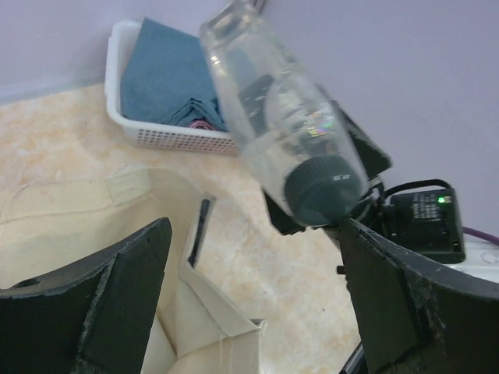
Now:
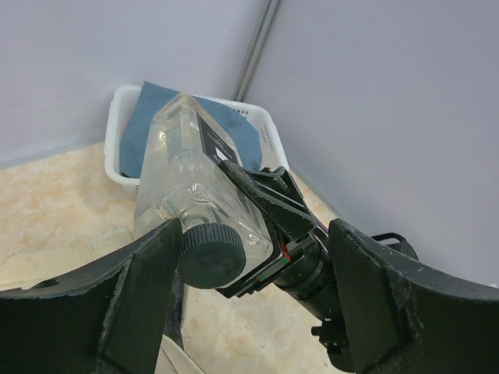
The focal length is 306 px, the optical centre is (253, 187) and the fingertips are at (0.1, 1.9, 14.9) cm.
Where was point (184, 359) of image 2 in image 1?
[214, 293]
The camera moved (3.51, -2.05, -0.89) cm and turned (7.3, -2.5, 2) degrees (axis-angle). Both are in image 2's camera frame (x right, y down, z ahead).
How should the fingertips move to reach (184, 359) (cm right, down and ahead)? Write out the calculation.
In image 1: (214, 293)
Lens distortion: small
Without the rotation = (214, 293) rotated by (-7.3, 2.5, -2) degrees = (230, 339)
Disparity in x = 230 - 184 = 46 px
Pixels from centre = 230 - 253 = -23 px
Depth = (focal length × move right - pixels from centre × move ahead) / disparity = (306 × 3.51 - (-23) × (-0.89)) / 46 = (1074.06 - 20.47) / 46 = 1053.59 / 46 = 22.9 cm
Right of the camera ≈ -5.2 cm
Down from the camera ≈ 13.1 cm
From the fingertips = (right, down, depth) - fingertips = (-5.2, 13.1, 22.9) - (0.1, 1.9, 14.9) = (-5.3, 11.2, 8.0) cm
Would the fingertips close on that exact spot? no
